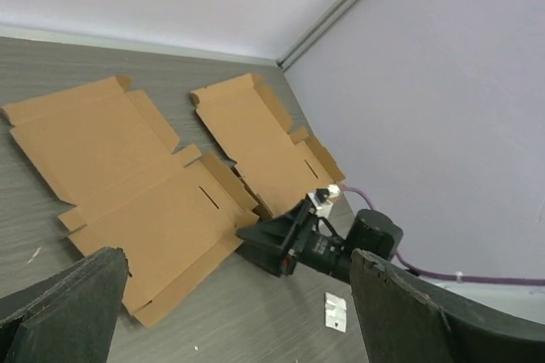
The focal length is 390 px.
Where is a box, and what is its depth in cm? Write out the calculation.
Pixel: (97, 138)
Edges: (60, 91), (207, 274)
Size in pixels = √((207 − 60)² + (274 − 91)²) = 235 px
True size ≈ 34.9 cm
Distance = focal length × true size ÷ size in pixels = 390 × 34.9 ÷ 235 = 57.9 cm
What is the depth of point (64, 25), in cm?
61.6
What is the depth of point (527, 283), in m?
0.469
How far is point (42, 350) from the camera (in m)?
0.087
